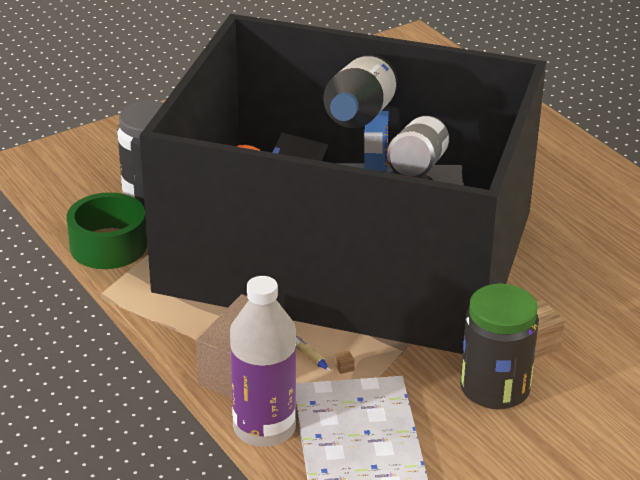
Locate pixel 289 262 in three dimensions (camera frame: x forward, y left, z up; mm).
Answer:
(1703, 34, -25)

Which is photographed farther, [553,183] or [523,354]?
[553,183]

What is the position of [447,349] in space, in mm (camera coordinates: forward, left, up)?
(1708, -144, -124)

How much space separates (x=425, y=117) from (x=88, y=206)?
43.4 centimetres

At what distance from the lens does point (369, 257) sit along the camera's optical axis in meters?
1.665

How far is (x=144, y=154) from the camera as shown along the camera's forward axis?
1675 millimetres

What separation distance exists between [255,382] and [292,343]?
55 mm

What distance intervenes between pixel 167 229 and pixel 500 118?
438 millimetres

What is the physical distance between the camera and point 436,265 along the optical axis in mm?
1645

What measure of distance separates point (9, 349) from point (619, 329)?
60.35 inches

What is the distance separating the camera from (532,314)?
61.98 inches

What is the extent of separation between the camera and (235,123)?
1.962m

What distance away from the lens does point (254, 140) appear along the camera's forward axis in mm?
1982

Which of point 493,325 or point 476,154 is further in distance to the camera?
point 476,154

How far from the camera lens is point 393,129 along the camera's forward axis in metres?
1.909

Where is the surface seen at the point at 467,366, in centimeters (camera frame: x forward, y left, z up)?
(161.9, -15.8, -13.6)

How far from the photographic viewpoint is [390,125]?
1907 millimetres

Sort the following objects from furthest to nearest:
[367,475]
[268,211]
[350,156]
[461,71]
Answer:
[350,156] → [461,71] → [268,211] → [367,475]

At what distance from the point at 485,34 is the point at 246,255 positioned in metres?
2.404

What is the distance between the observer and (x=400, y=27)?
7.654 ft

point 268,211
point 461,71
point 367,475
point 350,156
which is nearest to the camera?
point 367,475

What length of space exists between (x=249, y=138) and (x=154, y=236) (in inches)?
11.51
